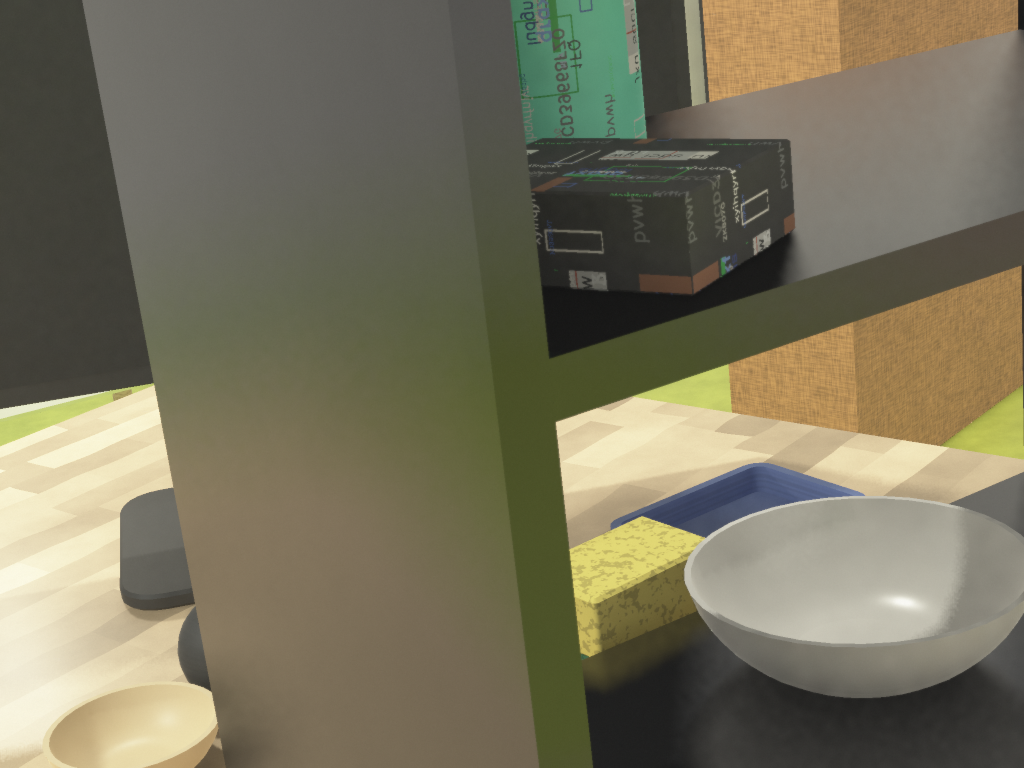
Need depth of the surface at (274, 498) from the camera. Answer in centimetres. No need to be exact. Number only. 58
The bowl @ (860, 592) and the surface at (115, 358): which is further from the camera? surface at (115, 358)
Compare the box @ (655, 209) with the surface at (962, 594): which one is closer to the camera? box @ (655, 209)
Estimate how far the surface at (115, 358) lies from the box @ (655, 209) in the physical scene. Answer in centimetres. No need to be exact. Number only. 58
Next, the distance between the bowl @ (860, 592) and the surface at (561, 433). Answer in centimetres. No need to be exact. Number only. 36
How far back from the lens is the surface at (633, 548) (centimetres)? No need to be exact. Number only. 86
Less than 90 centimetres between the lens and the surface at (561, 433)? No.
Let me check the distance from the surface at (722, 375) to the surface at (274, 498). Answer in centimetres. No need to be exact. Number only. 261
